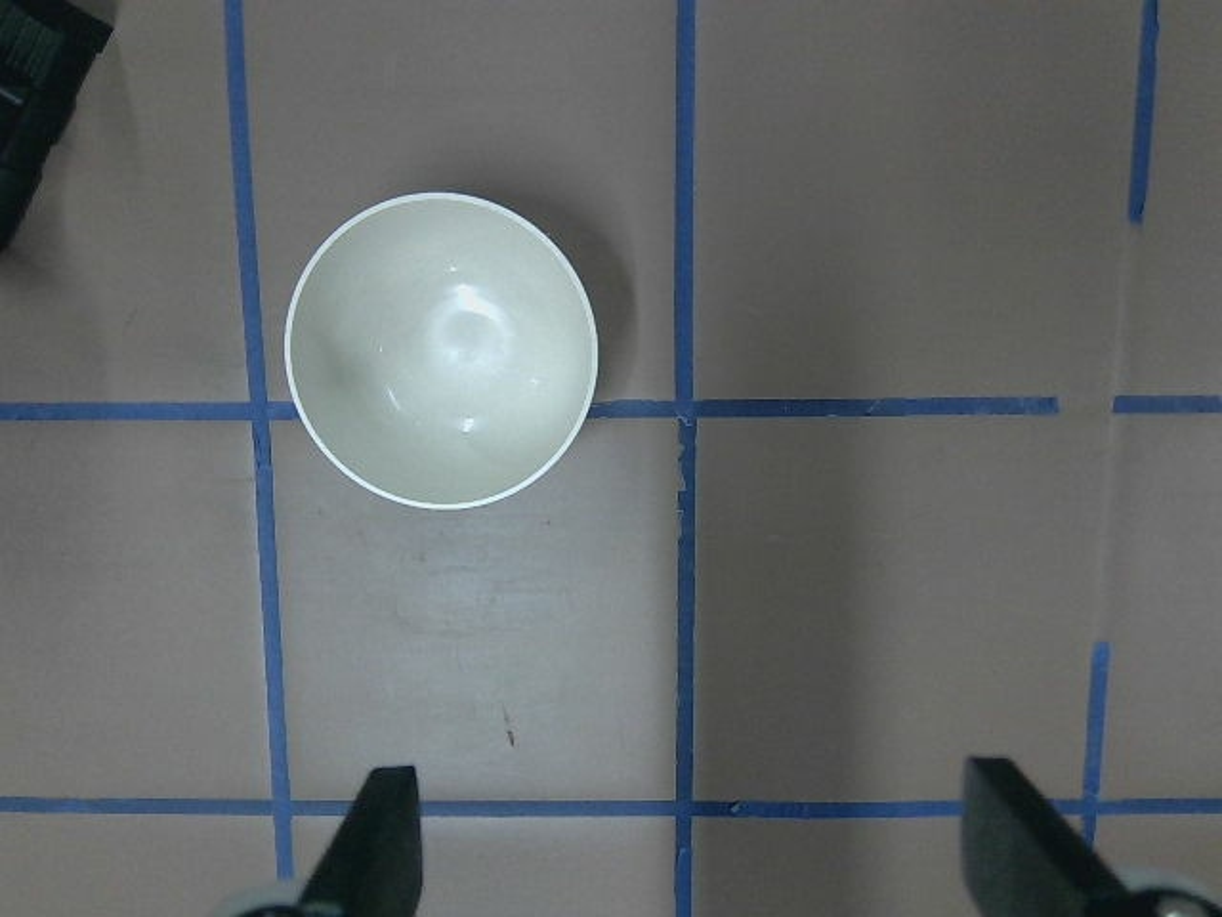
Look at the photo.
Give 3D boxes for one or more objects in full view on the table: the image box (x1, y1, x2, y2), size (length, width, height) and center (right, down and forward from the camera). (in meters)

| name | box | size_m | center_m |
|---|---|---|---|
| white bowl | [284, 193, 598, 508] | [0.148, 0.145, 0.066] | [-0.082, -0.054, 0.461] |

